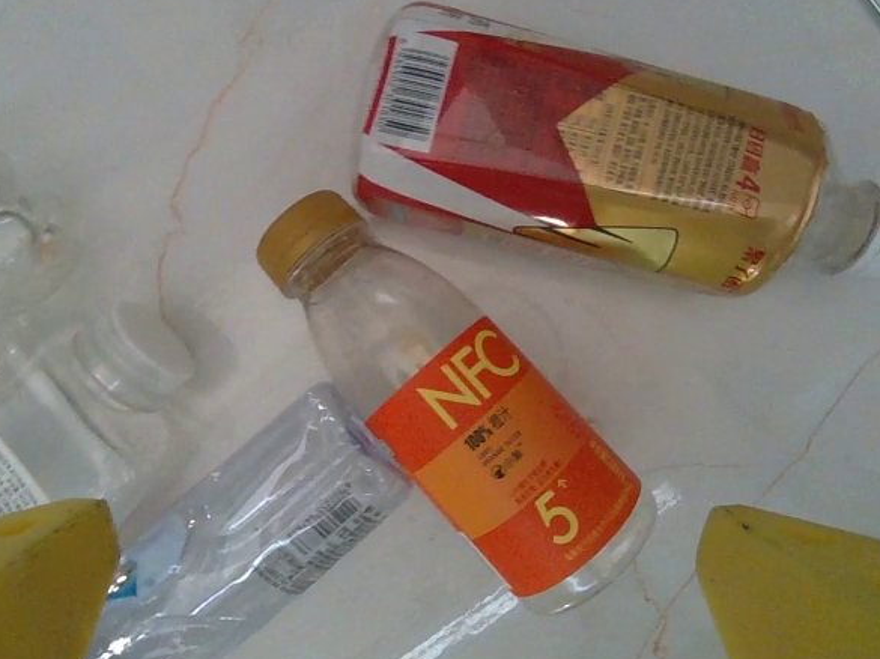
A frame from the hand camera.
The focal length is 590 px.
Query: From the viewpoint of someone looking back toward the camera, is the crumpled bottle @ column 244, row 537 left of the gold bottle @ column 597, row 146?
Result: no
Query: To grab the crumpled bottle @ column 244, row 537 from the side while staying clear of the gold bottle @ column 597, row 146, approach from its right or left side, camera's view?
Result: left
